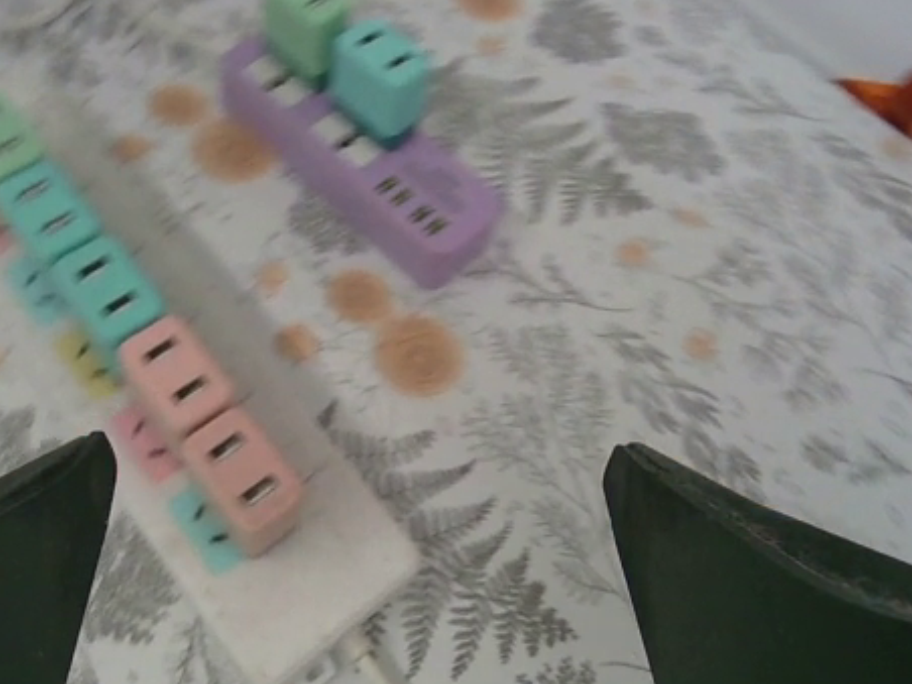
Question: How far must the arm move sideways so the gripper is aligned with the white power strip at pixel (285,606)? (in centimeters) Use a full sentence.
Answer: With respect to the gripper tips, the lateral displacement of the white power strip at pixel (285,606) is 2.8 centimeters to the left.

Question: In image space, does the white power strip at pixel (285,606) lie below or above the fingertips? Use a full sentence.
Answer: In the picture, the white power strip at pixel (285,606) is below the fingertips.

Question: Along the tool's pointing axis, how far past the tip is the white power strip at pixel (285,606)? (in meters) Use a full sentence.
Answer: In the pointing direction, the distance still to close between the jaws and the white power strip at pixel (285,606) is 0.034 meters.

